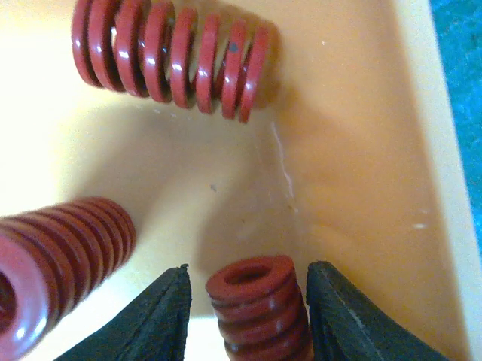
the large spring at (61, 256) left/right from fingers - 4.0 cm left
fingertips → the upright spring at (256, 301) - 1.7 cm
